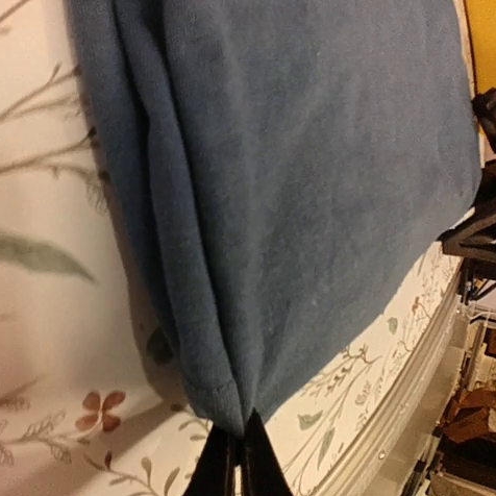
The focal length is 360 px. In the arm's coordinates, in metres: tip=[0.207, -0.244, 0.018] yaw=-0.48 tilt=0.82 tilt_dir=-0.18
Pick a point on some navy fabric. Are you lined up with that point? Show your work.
Navy fabric: at (288, 141)
Where the gripper would land if lowered straight down: (195, 398)
Offset right in the picture ≈ 0.031 m
Offset up in the picture ≈ 0.078 m
Picture right, in the arm's axes = (cos(yaw), sin(yaw)) = (cos(-0.48), sin(-0.48)) = (0.887, -0.462)
Picture up, in the arm's axes = (-sin(yaw), cos(yaw)) = (0.462, 0.887)
Move = offset right * picture right + offset up * picture up = 0.031 * (0.887, -0.462) + 0.078 * (0.462, 0.887) = (0.064, 0.055) m
Goal = tip + move = (0.207, -0.244) + (0.064, 0.055) = (0.271, -0.189) m
Distance to move = sqrt(0.064^2 + 0.055^2) = 0.084 m
Lined up (within 0.02 m)? 0.084 >= 0.02, so no
